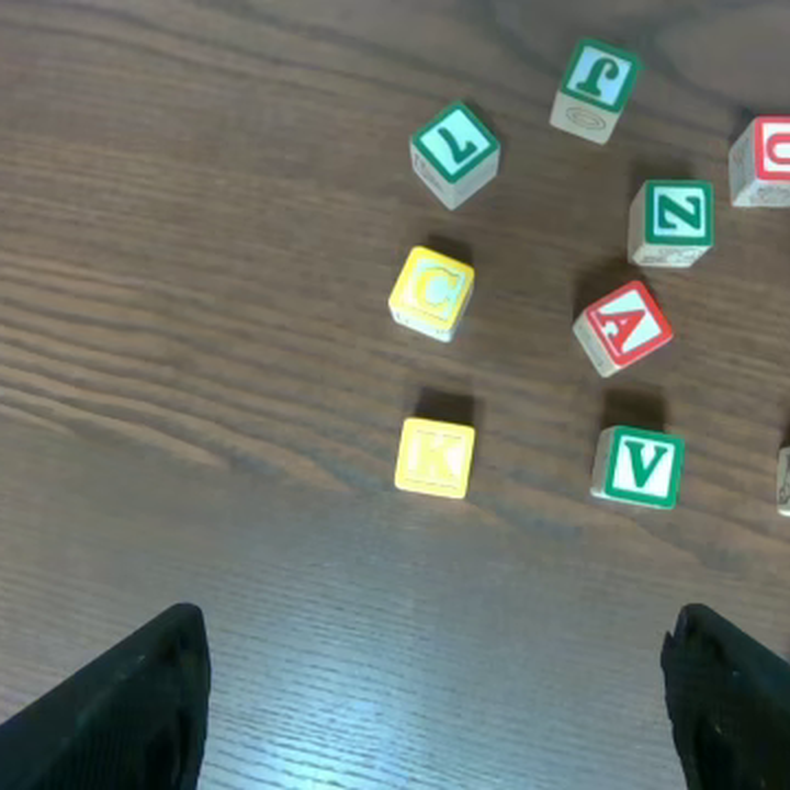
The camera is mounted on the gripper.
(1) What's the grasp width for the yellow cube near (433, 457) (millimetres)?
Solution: 29 millimetres
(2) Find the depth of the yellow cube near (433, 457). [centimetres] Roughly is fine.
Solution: 30 centimetres
